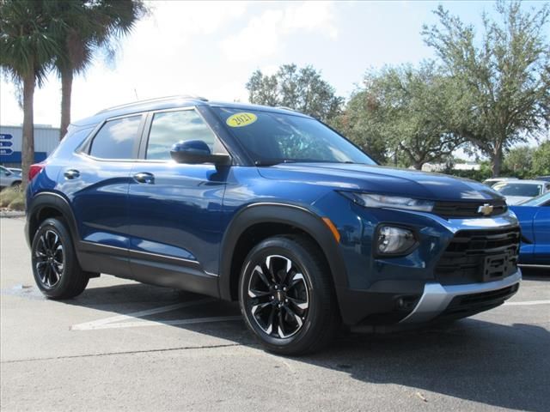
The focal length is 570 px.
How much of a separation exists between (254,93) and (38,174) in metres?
75.5

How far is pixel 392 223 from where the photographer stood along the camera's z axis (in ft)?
11.3

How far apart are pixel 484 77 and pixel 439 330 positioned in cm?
2226

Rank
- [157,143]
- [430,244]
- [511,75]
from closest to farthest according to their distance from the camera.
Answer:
1. [430,244]
2. [157,143]
3. [511,75]

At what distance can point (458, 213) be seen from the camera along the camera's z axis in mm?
3639

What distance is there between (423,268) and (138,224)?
2442mm

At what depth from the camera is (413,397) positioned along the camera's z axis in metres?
3.27

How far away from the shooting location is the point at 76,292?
5750mm

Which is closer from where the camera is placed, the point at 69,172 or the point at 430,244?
the point at 430,244

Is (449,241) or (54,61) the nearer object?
(449,241)

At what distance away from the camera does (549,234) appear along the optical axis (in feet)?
25.1

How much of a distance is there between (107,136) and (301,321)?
2888mm

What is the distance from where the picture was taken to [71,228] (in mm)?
5520

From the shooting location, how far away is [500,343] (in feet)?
14.1

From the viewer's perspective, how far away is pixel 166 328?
4.76 metres

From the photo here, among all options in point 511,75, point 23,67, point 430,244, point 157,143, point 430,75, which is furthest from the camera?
point 430,75

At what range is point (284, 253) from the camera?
151 inches

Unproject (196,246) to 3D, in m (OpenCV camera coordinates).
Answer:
(-0.60, 0.31, 4.34)

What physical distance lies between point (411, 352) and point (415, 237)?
1090 mm

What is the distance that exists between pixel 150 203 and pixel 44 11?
1706 cm

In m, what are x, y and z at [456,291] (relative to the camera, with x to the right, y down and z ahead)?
(1.10, 0.52, 3.48)

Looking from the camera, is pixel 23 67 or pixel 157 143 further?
pixel 23 67

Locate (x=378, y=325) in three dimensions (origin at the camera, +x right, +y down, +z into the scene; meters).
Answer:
(0.66, 0.76, 3.63)
